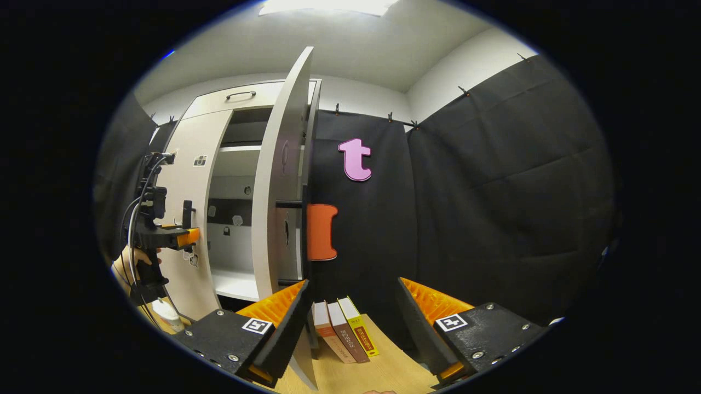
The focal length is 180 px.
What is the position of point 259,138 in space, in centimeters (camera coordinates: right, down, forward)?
(-39.8, -31.1, 63.8)

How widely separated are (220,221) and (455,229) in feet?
3.619

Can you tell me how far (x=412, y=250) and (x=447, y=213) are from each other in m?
0.338

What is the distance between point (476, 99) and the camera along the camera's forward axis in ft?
1.972

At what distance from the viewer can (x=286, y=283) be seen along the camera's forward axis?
0.171 meters

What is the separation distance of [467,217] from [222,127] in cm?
105.0

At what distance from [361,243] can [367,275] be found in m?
0.213

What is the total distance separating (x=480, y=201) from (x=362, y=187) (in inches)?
24.95

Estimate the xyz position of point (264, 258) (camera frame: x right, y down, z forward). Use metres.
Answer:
(-0.083, 0.061, 0.144)

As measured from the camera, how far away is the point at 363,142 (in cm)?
106.0

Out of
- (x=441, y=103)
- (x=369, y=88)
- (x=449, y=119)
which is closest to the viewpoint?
(x=449, y=119)

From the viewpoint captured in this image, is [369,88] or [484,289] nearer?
[484,289]

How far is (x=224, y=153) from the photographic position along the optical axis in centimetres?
40.0

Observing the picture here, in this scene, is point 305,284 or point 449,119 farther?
point 449,119

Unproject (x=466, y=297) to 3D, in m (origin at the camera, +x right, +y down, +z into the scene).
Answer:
(0.530, 0.506, 0.558)

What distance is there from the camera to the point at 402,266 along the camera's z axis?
93.9cm

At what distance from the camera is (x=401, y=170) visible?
107.4cm

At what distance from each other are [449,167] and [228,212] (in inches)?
44.31

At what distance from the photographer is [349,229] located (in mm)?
926

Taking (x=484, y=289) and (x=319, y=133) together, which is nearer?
(x=484, y=289)

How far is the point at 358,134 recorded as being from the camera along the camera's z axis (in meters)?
1.066

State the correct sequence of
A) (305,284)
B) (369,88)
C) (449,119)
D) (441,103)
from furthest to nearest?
(369,88)
(441,103)
(449,119)
(305,284)

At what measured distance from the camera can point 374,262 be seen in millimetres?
912
